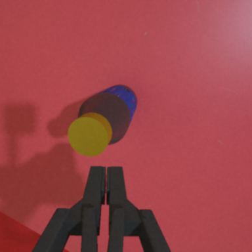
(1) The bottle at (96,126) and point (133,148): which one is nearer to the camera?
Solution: The bottle at (96,126) is nearer.
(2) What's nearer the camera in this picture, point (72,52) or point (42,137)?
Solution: Point (72,52) is in front.
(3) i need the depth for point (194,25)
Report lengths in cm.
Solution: Its depth is about 21.7 cm.
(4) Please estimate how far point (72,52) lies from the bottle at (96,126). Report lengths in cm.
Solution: About 16.3 cm, straight-line.
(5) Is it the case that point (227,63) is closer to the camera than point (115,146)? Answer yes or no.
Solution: yes
